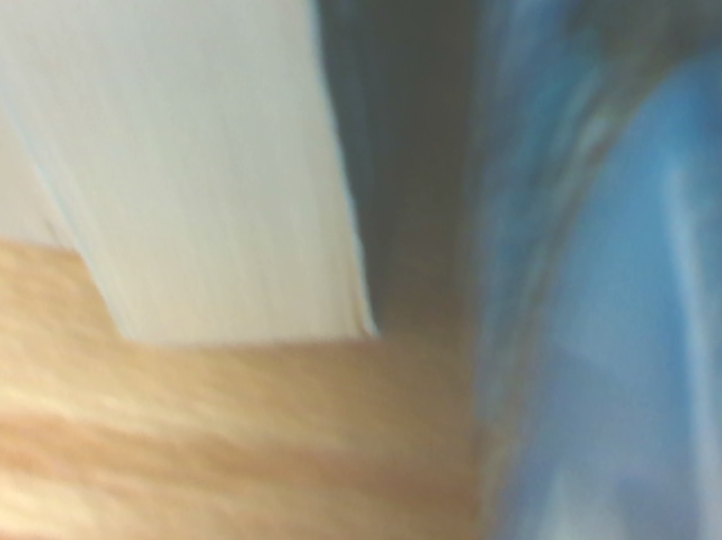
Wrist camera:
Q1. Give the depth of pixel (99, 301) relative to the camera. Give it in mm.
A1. 169 millimetres

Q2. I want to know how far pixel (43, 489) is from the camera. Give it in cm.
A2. 15.8 centimetres

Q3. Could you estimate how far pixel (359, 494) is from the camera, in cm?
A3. 16.8 centimetres

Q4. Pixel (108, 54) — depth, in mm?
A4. 123 millimetres

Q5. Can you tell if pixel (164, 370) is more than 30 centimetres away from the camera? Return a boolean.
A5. False

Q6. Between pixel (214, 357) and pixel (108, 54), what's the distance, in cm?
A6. 5.7 centimetres

